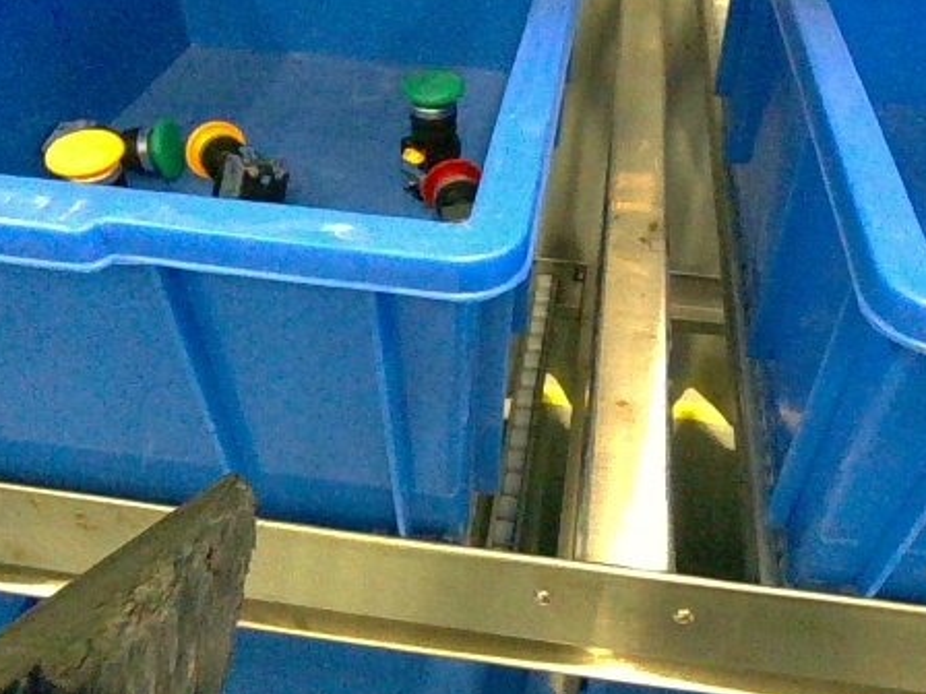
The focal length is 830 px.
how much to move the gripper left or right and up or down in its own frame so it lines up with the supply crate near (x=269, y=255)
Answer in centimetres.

7.6 cm to the left / 2.4 cm down

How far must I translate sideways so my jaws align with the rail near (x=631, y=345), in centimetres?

4.5 cm to the right

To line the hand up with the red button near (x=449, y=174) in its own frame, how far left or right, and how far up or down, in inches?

2.0 in to the left / 4.1 in down

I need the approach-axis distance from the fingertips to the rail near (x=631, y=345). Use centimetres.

25.0 cm

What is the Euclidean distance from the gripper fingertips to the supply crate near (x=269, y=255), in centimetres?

15.1 cm

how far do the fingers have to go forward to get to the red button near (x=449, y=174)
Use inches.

16.8 in

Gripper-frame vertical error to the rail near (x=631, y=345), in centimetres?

12.6 cm down

